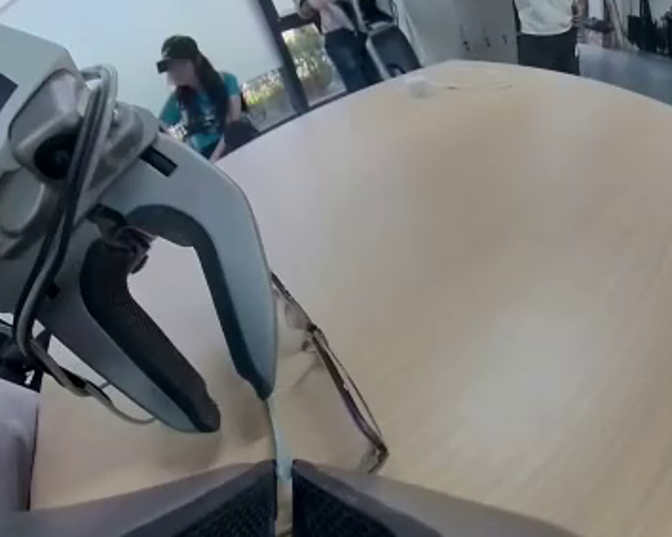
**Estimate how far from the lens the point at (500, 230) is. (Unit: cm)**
19.6cm

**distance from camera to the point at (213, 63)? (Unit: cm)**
160.7cm

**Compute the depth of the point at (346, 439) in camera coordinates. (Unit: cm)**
11.9cm

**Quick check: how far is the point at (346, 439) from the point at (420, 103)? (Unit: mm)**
471mm

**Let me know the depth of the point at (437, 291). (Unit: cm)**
17.1cm

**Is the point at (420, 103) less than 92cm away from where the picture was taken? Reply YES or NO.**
YES

